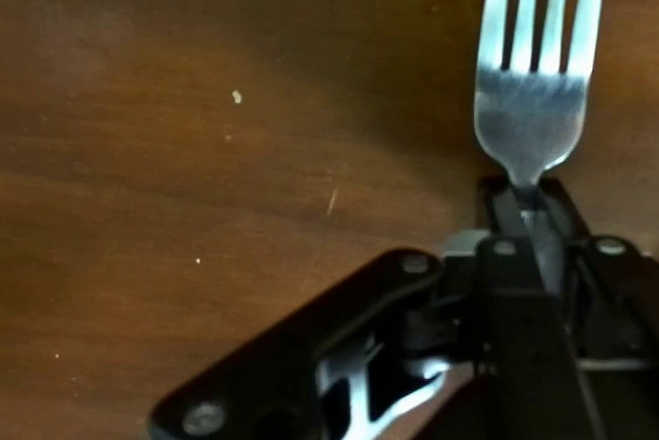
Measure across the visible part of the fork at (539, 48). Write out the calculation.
Real size ≈ 2.9 cm
Endpoints: (479, 41), (594, 56)
Size in the image = √((594 − 479)² + (56 − 41)²) = 116 px
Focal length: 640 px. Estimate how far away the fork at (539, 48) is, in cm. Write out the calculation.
Distance from the camera = focal length × real size ÷ size in the image = 640 × 2.9 ÷ 116 = 16.0 cm
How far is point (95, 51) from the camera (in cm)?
17.5
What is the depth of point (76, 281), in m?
0.202
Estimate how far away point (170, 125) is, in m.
0.181
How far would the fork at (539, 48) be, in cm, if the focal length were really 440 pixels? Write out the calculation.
Distance from the camera = focal length × real size ÷ size in the image = 440 × 2.9 ÷ 116 = 11.0 cm
